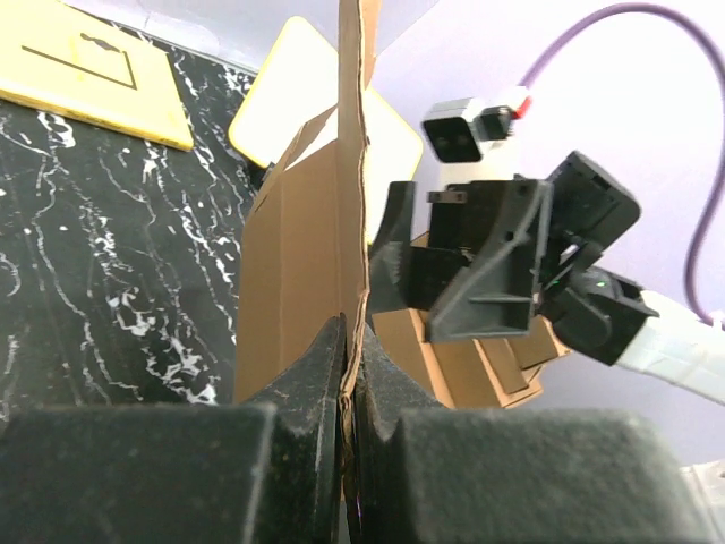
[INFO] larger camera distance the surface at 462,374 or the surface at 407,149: The surface at 407,149.
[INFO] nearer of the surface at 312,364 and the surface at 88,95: The surface at 312,364.
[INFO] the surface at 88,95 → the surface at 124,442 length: 507 millimetres.
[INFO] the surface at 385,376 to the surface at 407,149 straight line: 687 millimetres.
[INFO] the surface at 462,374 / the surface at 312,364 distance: 521 millimetres.
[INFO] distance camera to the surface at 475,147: 318 millimetres.
